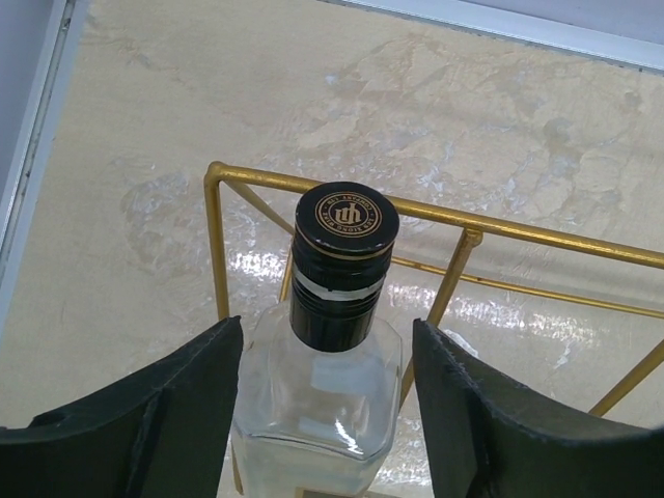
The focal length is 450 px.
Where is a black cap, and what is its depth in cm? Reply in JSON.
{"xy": [344, 213], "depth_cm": 12.0}
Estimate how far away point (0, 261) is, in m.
0.36
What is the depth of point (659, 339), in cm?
34.0
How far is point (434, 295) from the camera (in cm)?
34.4
